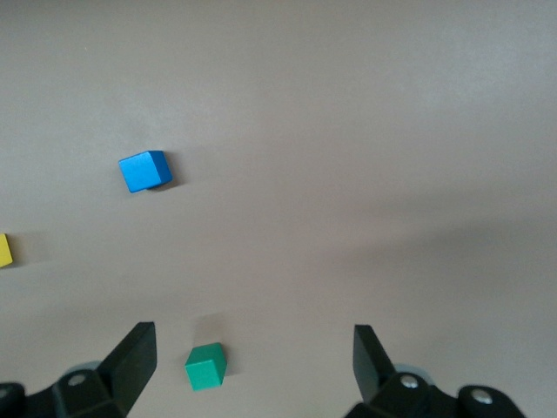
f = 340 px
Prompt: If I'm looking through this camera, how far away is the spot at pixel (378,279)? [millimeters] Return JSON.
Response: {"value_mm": 548}

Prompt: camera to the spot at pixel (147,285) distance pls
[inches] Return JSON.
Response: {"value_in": 22.0}

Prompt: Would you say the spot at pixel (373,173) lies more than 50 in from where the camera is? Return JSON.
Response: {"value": false}

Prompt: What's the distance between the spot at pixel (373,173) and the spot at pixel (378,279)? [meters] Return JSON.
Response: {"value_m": 0.172}

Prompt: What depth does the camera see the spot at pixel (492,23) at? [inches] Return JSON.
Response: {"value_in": 18.6}

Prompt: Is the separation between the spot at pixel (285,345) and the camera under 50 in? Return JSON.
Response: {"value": true}

